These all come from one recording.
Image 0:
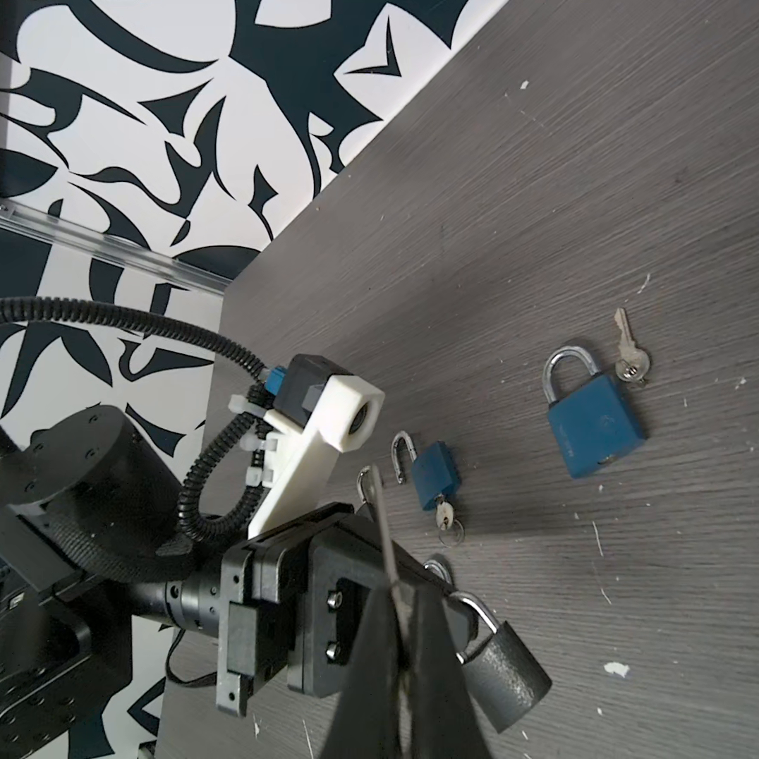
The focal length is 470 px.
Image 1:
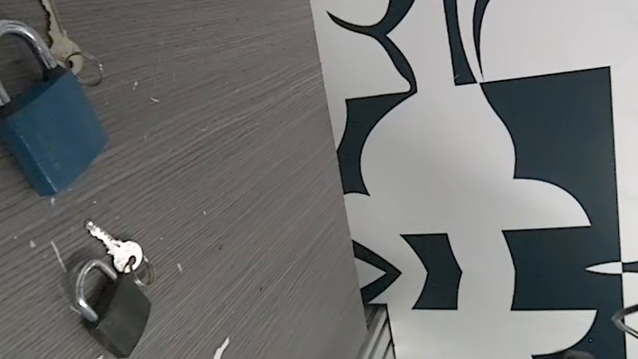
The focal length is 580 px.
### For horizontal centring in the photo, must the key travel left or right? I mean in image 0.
left

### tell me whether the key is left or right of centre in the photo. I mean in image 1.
left

